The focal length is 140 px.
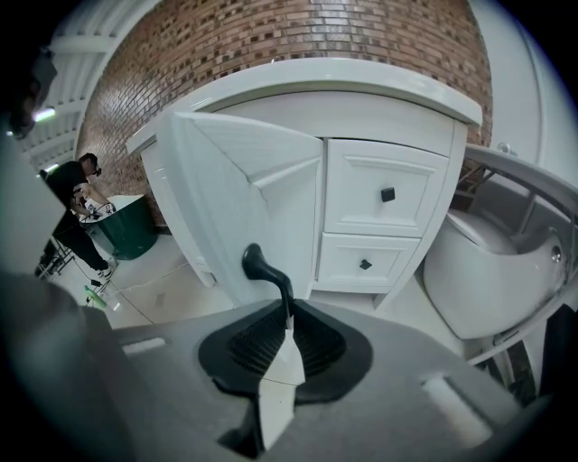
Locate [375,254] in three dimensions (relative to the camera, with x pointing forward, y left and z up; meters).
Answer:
(0.359, -0.251, -0.063)

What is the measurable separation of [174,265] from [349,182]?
48.71 inches

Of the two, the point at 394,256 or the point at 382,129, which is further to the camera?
the point at 394,256

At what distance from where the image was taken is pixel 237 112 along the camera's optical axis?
21.6 centimetres

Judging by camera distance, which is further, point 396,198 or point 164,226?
point 164,226

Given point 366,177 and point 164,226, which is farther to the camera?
point 164,226

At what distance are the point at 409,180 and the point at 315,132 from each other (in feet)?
0.75

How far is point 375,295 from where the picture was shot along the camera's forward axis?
58.5 centimetres

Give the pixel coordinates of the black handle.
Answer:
(264, 271)

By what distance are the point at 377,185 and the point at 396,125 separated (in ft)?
0.42

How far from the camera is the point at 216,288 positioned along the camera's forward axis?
71.3 cm

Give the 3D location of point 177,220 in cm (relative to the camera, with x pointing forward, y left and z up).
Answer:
(45.2, 44.1, 5.0)

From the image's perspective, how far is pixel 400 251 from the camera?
0.33 m

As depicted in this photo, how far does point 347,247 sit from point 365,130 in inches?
11.27

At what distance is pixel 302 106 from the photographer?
19.9 cm

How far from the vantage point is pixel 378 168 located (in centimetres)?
23.7

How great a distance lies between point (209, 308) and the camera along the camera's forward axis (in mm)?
621

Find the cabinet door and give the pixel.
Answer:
[231, 190]

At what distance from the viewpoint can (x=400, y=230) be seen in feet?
0.99
